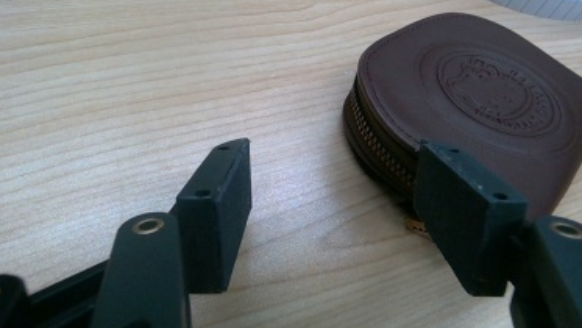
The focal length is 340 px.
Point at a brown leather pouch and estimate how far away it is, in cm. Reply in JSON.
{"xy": [461, 86], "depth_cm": 13.0}
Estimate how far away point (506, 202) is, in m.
0.067
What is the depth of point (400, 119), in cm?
11.4
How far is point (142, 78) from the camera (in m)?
0.147
